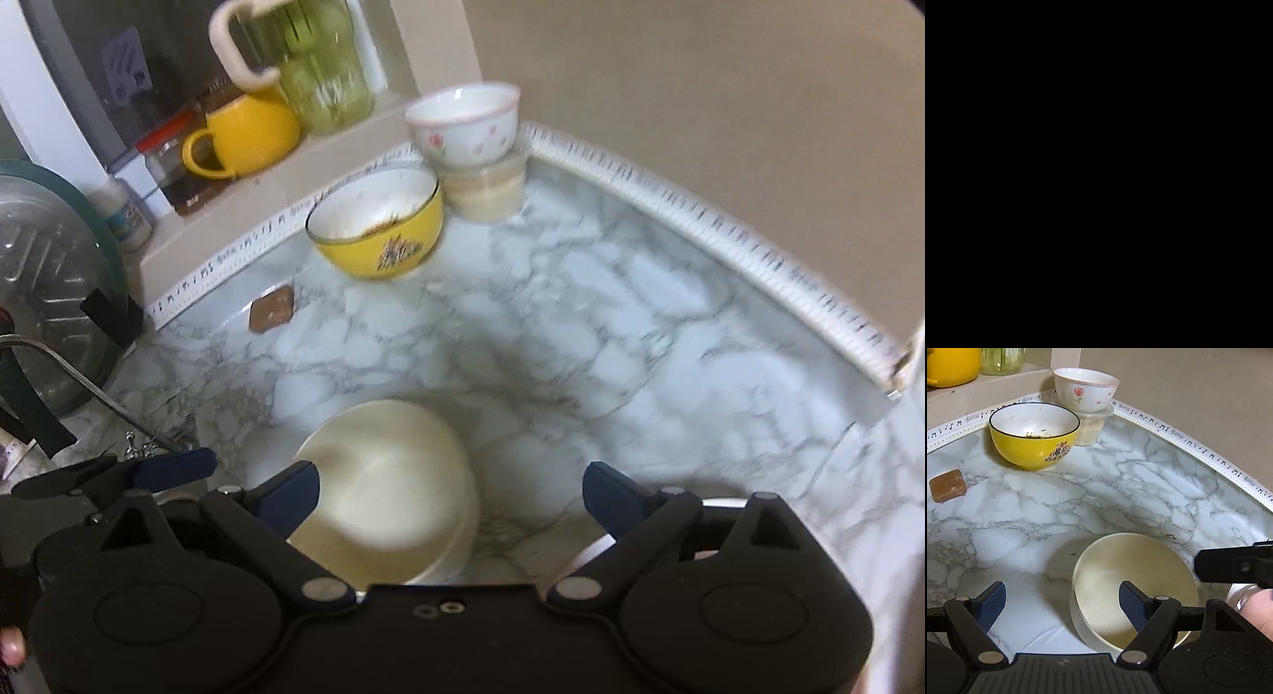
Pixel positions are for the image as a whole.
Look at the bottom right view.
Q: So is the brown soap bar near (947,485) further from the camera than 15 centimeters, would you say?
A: yes
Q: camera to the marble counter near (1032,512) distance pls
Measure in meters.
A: I'd estimate 0.293 meters.
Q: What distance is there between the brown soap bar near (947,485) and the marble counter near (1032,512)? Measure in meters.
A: 0.124 meters or so.
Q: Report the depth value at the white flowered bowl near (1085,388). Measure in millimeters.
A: It's 326 millimeters away.
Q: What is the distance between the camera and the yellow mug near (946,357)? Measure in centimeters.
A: Maybe 21.8 centimeters.
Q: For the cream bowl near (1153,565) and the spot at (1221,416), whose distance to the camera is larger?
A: The spot at (1221,416) is more distant.
